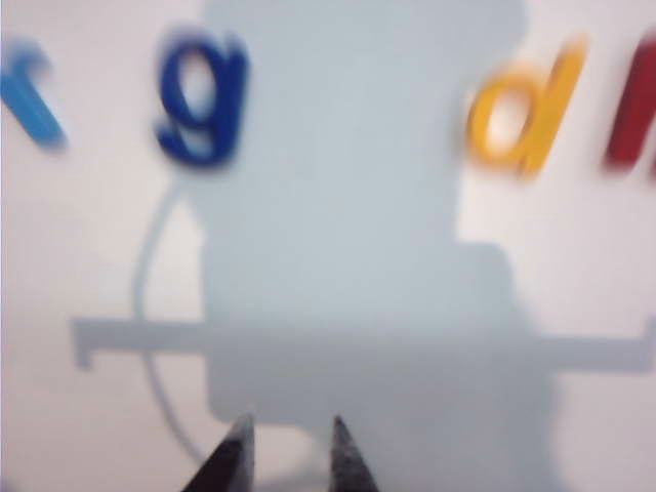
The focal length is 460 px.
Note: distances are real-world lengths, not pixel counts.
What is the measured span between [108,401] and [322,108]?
0.391 feet

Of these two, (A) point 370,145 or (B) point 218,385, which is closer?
(A) point 370,145

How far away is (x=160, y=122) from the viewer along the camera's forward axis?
0.437ft

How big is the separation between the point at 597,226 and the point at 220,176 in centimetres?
10.9

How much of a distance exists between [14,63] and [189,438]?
12.6 cm

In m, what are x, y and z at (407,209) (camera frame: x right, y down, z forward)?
(0.021, -0.010, 0.136)

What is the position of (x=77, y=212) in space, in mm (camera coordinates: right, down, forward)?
(-78, -10, 142)

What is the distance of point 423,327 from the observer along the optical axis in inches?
5.68

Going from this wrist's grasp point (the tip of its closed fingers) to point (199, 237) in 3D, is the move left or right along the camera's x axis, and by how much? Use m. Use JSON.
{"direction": "left", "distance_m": 0.032}

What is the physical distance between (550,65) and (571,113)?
0.014 m

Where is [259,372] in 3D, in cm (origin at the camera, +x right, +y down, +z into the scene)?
(-2.4, 4.2, 15.1)

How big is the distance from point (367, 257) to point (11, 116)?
0.365 feet

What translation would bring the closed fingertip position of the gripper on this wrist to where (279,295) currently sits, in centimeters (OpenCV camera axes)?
(-0.8, -2.1, 4.9)

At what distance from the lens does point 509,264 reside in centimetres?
13.8

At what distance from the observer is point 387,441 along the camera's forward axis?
0.154 m

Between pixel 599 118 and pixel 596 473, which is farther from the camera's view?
pixel 596 473

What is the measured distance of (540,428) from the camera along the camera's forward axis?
15.0cm

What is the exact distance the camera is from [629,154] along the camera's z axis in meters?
0.124

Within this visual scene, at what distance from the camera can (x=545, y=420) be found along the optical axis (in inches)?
5.87

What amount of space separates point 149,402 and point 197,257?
0.054 meters

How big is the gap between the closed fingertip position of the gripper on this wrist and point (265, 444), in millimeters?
70

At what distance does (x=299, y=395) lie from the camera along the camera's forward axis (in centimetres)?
15.2

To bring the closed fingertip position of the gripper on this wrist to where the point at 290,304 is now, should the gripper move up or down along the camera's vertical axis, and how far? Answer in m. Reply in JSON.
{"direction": "up", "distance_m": 0.018}

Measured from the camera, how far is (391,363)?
0.148 m
